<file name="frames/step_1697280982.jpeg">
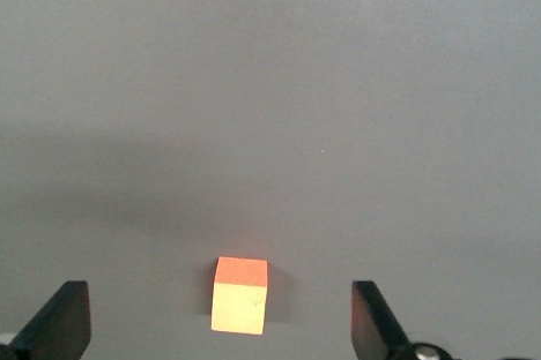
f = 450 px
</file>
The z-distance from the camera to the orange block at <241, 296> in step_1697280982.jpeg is 0.501 m.
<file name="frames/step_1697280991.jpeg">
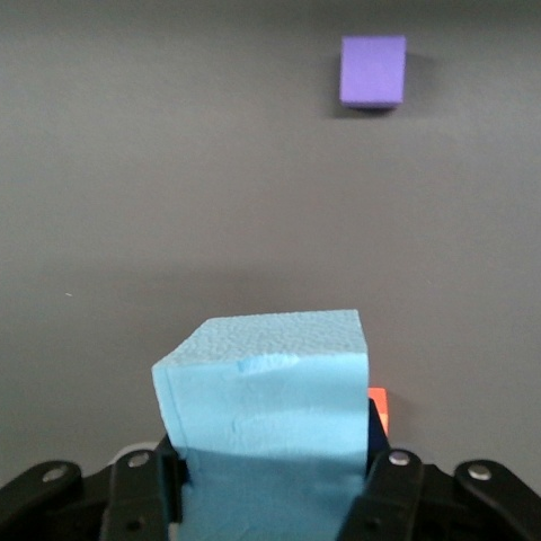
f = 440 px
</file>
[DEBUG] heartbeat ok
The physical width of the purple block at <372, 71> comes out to 0.065 m.
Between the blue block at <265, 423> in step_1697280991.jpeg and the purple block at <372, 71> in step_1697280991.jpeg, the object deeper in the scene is the purple block.
